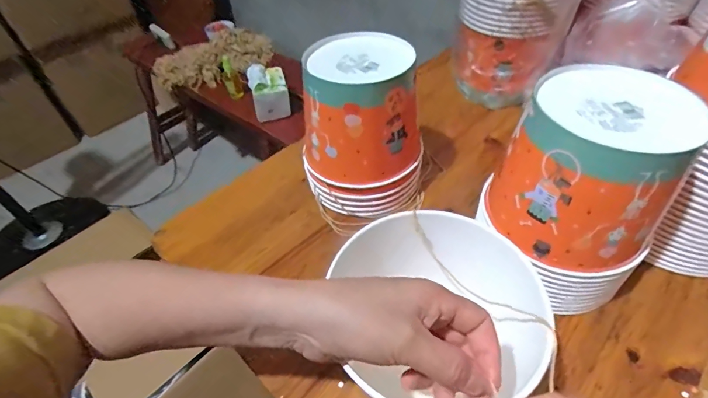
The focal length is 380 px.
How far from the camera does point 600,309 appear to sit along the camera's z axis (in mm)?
409

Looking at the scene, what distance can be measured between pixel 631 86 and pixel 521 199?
13.7 cm

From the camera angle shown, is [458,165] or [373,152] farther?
[458,165]

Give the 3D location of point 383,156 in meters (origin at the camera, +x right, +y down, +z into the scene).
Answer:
(0.036, -0.052, 0.466)

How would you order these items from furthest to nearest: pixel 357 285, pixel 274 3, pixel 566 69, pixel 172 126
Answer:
1. pixel 172 126
2. pixel 274 3
3. pixel 566 69
4. pixel 357 285

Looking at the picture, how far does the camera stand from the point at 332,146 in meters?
0.451

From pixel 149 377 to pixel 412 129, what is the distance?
738mm

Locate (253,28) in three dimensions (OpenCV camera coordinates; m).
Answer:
(-0.327, -0.558, 1.241)

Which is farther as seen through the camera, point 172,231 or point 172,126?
point 172,126

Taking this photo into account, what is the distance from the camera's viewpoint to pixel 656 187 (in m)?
0.289

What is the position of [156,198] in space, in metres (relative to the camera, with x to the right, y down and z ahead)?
(-0.848, -0.001, 1.635)

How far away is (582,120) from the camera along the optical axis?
0.313 meters

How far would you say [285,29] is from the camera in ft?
4.296

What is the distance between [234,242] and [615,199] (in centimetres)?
42.7

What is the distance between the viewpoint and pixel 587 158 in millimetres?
296

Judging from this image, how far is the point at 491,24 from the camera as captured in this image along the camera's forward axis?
578 millimetres

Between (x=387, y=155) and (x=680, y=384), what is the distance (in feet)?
1.194

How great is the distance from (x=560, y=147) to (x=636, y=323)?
232 millimetres

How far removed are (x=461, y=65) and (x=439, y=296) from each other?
54.3cm

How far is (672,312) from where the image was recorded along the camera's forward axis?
0.402 metres

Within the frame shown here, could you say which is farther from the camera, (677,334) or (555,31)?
(555,31)

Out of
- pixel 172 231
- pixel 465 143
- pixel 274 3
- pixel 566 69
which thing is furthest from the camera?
pixel 274 3

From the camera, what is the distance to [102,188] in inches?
63.99
